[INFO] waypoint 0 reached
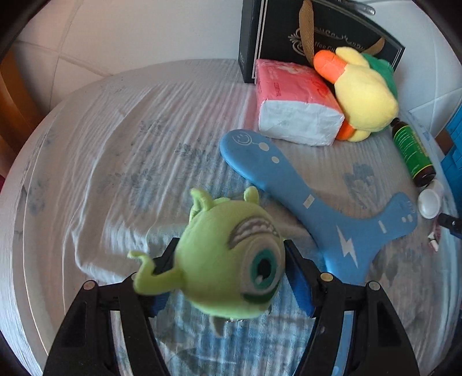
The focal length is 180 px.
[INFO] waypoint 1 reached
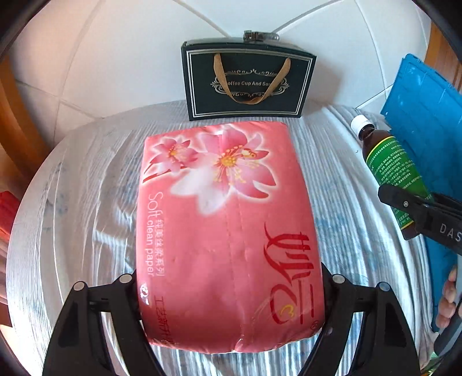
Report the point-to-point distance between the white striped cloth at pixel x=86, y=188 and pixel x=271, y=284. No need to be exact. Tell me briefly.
Looks like 37 cm.
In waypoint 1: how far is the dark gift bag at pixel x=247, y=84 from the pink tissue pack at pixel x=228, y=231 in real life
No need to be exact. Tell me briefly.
About 34 cm, straight-line.
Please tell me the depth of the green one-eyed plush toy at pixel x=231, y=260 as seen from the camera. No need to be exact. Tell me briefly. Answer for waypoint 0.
About 7 cm.
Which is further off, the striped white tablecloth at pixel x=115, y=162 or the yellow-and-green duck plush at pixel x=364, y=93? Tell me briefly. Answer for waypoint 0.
That's the striped white tablecloth.
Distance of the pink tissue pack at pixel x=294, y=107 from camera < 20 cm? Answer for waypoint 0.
yep
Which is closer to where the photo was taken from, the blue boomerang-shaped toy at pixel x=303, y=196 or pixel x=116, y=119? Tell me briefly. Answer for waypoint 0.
That would be the blue boomerang-shaped toy at pixel x=303, y=196.
